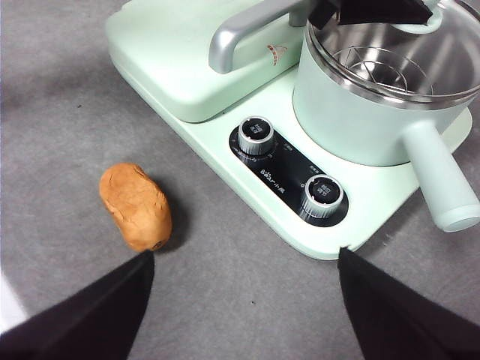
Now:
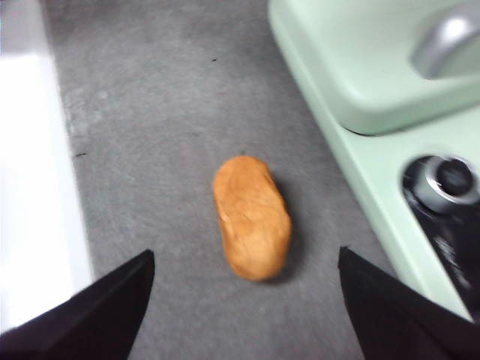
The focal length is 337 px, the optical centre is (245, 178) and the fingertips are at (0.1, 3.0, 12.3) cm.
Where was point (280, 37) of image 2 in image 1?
[125, 74]
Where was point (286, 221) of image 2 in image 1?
[160, 196]
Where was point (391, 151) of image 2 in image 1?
[221, 128]
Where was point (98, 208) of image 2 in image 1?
[8, 247]
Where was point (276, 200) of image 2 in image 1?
[149, 185]
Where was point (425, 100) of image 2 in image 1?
[227, 88]
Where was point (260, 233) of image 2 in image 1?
[142, 210]
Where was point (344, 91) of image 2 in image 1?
[174, 97]
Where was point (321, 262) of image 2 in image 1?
[202, 222]
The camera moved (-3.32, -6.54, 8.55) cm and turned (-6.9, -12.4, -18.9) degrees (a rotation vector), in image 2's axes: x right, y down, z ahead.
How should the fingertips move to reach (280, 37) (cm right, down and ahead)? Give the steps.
Match in image 1: (125, 74)
Lens distortion: small
Corrected for the turn = (125, 74) rotated by (6.9, 12.4, 18.9) degrees = (244, 11)
Shift in x = 244 − 280 = -36 px
Pixels from centre = 244 − 245 = -1 px
Depth = (focal length × move right − pixels from centre × move ahead) ÷ shift = (337 × (-3.32) − (-1) × 8.55) ÷ (-36) = (-1118.84 − (-8.55)) ÷ (-36) = -1110.29 ÷ (-36) = 30.8 cm
Right of the camera = (x − centre x) × depth ÷ focal length = (280 − 245) × 30.8 ÷ 337 = 3.2 cm
Down from the camera = (y − centre y) × depth ÷ focal length = (37 − 178) × 30.8 ÷ 337 = -12.9 cm
Offset = (right, down, depth) − fingertips = (3.2, -12.9, 30.8) − (0.1, 3.0, 12.3) = (3.1, -15.9, 18.5) cm
Between the fingers? no
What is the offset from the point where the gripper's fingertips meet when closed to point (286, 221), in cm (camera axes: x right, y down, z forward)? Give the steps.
Match in image 1: (160, 196)
Lens distortion: small
Corrected for the turn = (160, 196) rotated by (6.9, 12.4, 18.9) degrees = (239, 140)
Shift in y = 140 − 221 = -81 px
Pixels from centre = 140 − 178 = -38 px
Depth = (focal length × move down − pixels from centre × move ahead) ÷ shift = (337 × (-6.54) − (-38) × 8.55) ÷ (-81) = (-2203.98 − (-324.9)) ÷ (-81) = -1879.08 ÷ (-81) = 23.2 cm
Right of the camera = (x − centre x) × depth ÷ focal length = (286 − 245) × 23.2 ÷ 337 = 2.8 cm
Down from the camera = (y − centre y) × depth ÷ focal length = (221 − 178) × 23.2 ÷ 337 = 3.0 cm
Offset = (right, down, depth) − fingertips = (2.8, 3.0, 23.2) − (0.1, 3.0, 12.3) = (2.7, 0.0, 10.9) cm
Between the fingers? no
